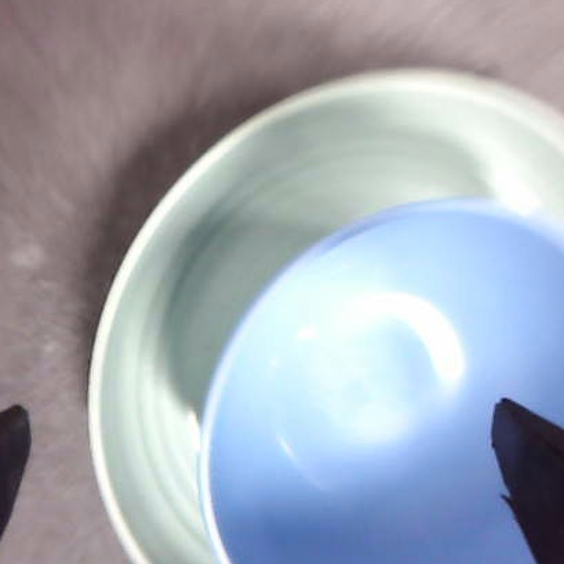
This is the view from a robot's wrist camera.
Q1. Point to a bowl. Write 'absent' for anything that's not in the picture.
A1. 419,408

